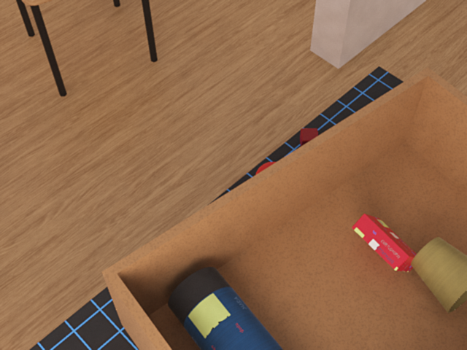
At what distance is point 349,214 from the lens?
1.060m

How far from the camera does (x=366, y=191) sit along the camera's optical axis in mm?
1087

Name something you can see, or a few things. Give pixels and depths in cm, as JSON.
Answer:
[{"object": "cup", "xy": [443, 273], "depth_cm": 91.7}]

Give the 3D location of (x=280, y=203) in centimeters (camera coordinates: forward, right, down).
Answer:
(98.5, 7.2, 4.3)

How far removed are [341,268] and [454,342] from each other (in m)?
0.193

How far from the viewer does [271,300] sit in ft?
3.190

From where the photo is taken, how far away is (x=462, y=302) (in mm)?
964

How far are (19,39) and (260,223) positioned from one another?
6.488ft

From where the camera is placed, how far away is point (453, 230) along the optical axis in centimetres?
104.1

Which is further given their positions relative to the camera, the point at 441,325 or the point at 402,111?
the point at 402,111

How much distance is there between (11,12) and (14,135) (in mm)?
693

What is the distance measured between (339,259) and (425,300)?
0.140 meters

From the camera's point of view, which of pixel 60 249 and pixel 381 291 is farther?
pixel 60 249

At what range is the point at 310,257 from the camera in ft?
3.329

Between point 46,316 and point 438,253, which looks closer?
point 438,253

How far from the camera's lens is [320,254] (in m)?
1.017

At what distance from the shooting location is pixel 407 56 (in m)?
2.544

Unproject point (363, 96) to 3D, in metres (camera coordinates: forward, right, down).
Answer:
(1.219, 0.248, -0.149)
